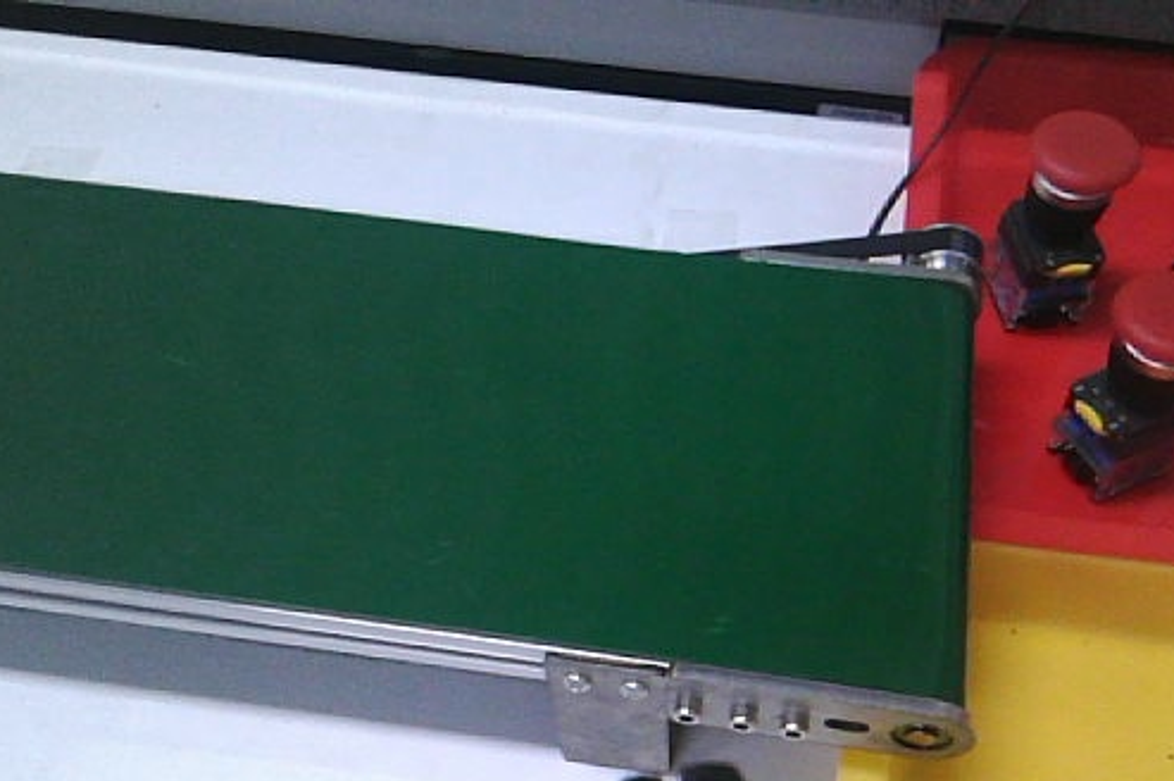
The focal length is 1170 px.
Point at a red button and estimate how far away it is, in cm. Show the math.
Position in the image: (1087, 153)
Edge pixels: (1034, 153), (1139, 153)
Size in the image = 1139 − 1034 = 105 px
Physical size ≈ 3.5 cm
Distance from the camera = focal length × physical size / size in the image = 1170 × 3.5 / 105 = 39.0 cm
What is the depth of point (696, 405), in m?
0.356
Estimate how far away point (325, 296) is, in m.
0.377
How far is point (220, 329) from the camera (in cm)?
37.0
